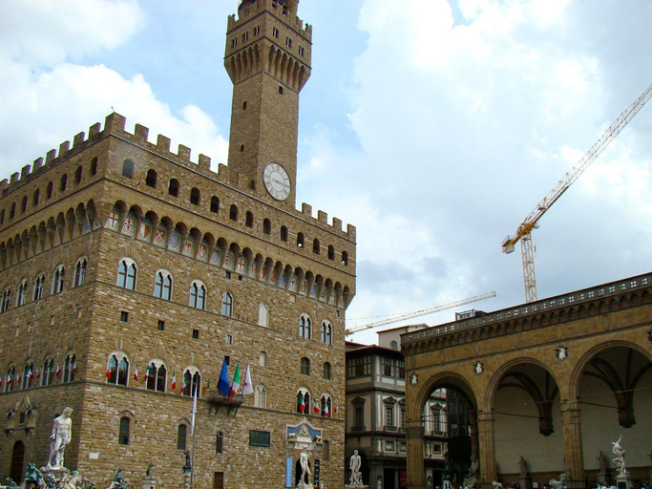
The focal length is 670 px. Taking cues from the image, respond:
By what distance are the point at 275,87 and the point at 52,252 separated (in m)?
18.2

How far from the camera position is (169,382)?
33.3 m

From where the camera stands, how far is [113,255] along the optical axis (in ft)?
106

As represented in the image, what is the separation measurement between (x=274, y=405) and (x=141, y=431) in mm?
8950

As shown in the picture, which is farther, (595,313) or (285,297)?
(285,297)

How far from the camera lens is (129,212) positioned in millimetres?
33478

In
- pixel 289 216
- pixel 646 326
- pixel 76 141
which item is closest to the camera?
pixel 646 326

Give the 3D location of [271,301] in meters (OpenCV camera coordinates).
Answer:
(-3.26, 3.40, 40.12)

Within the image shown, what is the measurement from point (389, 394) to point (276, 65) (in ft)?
83.8

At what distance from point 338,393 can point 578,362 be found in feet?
53.5

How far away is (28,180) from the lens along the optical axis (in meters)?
38.5

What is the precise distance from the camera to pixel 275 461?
37458 millimetres

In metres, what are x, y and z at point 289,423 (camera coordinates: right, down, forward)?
(-2.10, 10.39, 38.88)

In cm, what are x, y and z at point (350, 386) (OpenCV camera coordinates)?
(191, 1091, 5144)

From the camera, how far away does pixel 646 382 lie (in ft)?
113

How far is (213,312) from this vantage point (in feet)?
119

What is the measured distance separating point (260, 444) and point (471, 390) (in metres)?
13.4

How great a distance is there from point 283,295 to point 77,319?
13.1m

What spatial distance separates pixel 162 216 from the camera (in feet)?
114

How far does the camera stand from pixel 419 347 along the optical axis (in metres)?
40.1

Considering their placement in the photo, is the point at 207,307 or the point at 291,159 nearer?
the point at 207,307

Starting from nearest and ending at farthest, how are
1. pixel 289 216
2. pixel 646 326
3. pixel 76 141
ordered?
pixel 646 326 < pixel 76 141 < pixel 289 216
